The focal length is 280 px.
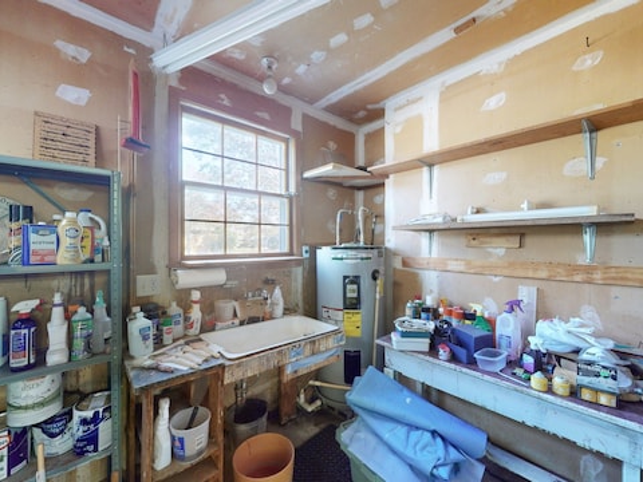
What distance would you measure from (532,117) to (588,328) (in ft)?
3.91

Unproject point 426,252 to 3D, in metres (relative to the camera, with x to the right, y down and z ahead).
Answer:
(0.81, 0.09, 2.16)

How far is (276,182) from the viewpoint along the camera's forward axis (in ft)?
7.59

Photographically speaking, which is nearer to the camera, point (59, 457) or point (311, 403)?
point (59, 457)

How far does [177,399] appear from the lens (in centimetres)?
164

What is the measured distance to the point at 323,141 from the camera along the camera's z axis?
2.54 metres

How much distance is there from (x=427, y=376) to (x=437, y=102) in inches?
73.7

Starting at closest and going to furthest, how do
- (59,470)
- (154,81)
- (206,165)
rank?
(59,470)
(154,81)
(206,165)

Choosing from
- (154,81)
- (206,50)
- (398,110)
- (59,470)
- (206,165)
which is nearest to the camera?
(59,470)

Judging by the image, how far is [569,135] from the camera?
1545 mm

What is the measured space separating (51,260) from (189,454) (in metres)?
1.02

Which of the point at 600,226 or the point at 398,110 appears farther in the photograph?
the point at 398,110

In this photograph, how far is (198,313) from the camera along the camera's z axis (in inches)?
67.2

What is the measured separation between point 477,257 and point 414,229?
0.45 metres

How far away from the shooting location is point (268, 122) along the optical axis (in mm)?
2150

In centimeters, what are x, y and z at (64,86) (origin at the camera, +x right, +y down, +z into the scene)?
(-125, -75, 137)

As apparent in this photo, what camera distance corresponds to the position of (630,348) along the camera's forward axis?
4.27 feet

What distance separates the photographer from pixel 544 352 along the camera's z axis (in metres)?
1.37

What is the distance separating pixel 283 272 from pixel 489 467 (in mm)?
1812

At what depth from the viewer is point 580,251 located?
1.51 m

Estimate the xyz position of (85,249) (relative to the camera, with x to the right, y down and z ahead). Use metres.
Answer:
(-1.04, 0.04, 1.24)

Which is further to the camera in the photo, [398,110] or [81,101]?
[398,110]

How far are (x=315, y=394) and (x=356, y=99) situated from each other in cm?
245
